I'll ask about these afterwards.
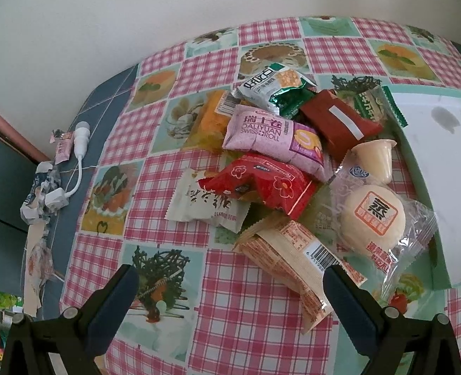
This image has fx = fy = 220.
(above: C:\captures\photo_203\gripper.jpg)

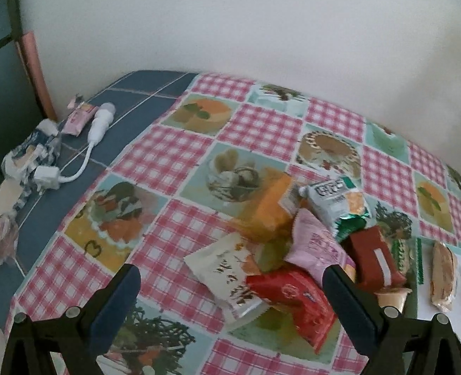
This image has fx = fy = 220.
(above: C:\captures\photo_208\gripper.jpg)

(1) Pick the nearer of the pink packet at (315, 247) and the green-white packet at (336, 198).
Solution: the pink packet
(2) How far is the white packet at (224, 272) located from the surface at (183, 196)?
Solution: 119 mm
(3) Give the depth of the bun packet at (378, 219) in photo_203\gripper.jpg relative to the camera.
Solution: 130 mm
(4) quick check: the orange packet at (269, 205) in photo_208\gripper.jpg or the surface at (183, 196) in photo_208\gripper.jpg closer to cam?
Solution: the orange packet at (269, 205) in photo_208\gripper.jpg
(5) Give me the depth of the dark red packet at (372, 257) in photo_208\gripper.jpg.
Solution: 186 mm
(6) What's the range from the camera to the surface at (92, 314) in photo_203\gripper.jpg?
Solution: 57 mm
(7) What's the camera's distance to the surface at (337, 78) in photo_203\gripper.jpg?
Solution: 256 mm
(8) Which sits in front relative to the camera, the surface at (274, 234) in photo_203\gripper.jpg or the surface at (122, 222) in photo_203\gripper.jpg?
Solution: the surface at (274, 234) in photo_203\gripper.jpg
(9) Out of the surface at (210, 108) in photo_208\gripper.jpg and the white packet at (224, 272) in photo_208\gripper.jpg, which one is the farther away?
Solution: the surface at (210, 108) in photo_208\gripper.jpg
